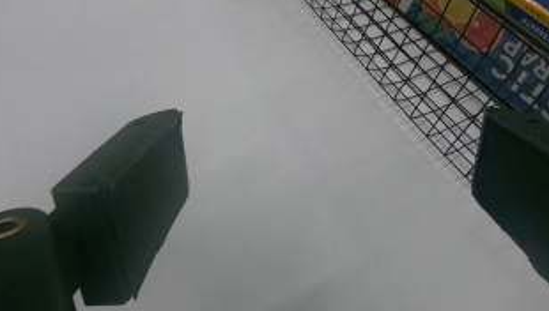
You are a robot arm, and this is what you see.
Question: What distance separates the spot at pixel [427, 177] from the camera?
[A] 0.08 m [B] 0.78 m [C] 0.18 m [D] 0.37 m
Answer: C

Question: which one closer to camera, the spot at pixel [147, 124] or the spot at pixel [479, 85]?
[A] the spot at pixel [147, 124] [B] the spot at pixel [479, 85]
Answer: A

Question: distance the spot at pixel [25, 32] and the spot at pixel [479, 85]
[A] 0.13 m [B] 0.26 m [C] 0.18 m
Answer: B

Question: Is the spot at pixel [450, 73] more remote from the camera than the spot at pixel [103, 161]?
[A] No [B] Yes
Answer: B

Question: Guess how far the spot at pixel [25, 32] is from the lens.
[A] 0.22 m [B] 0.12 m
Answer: A

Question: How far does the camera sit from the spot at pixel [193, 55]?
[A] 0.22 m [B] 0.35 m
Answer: A

